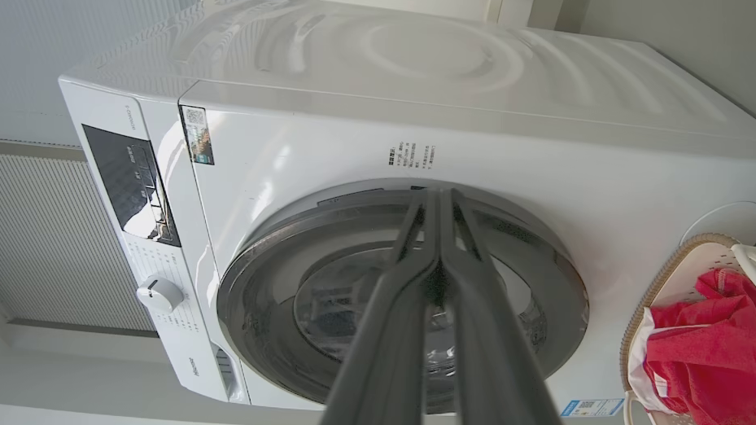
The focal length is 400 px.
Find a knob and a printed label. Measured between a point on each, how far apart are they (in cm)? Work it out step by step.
Knob: at (161, 297), depth ≈ 53.5 cm
Printed label: at (194, 114), depth ≈ 38.8 cm
Gap in the image plane ≈ 26.4 cm
Depth gap = 53.5 − 38.8 = 14.7 cm
Total distance = √(gap in the image plane² + depth gap²) = √(26.4² + 14.7²) = 30.2 cm
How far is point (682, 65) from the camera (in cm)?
69.9
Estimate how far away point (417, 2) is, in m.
1.288
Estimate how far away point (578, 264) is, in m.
0.505
